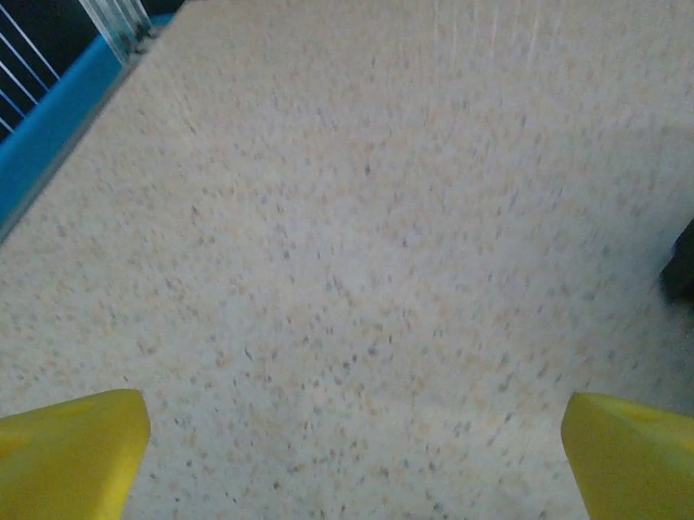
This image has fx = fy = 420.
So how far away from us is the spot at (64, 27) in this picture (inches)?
15.6 inches.

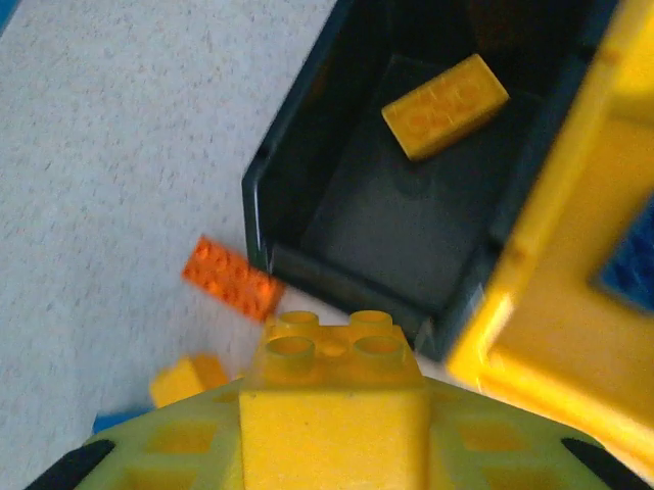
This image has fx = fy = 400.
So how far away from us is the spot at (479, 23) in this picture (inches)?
8.1 inches.

